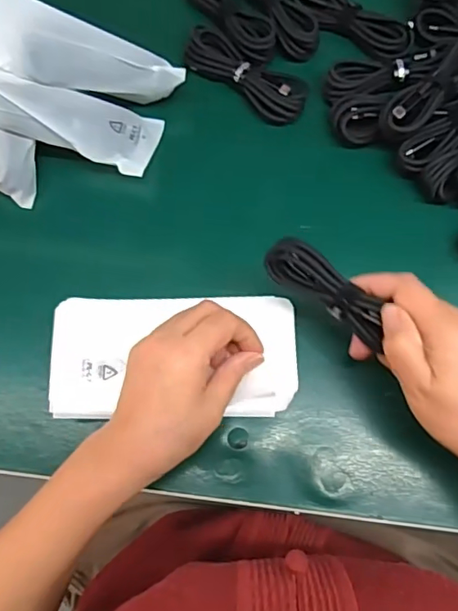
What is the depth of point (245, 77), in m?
0.41
